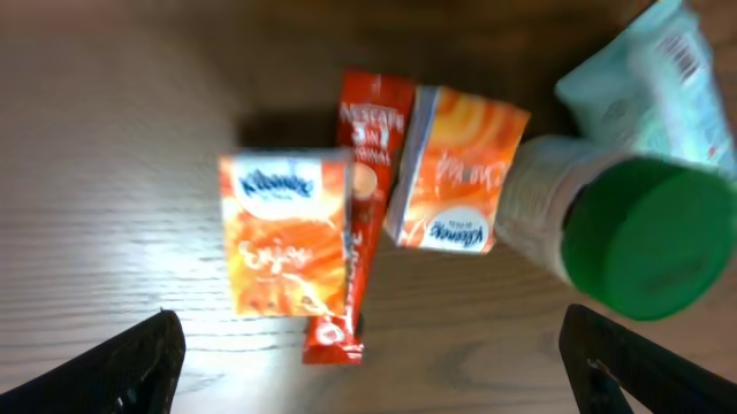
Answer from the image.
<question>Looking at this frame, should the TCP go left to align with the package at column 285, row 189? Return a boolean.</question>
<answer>true</answer>
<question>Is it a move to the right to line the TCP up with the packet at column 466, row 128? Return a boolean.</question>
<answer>true</answer>
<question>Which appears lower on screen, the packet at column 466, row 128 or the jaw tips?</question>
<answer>the jaw tips</answer>
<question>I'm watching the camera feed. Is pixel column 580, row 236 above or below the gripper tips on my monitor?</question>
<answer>above</answer>
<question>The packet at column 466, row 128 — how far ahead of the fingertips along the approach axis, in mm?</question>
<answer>93</answer>
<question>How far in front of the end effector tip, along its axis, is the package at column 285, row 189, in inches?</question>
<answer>2.3</answer>
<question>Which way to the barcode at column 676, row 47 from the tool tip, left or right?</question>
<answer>right</answer>
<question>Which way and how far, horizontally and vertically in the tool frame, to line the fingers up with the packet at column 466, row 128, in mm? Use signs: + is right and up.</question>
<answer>44, 34</answer>
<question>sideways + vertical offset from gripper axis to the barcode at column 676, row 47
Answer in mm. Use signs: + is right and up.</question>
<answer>161, 66</answer>
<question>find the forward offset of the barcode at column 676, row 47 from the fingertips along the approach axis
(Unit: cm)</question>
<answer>13.9</answer>
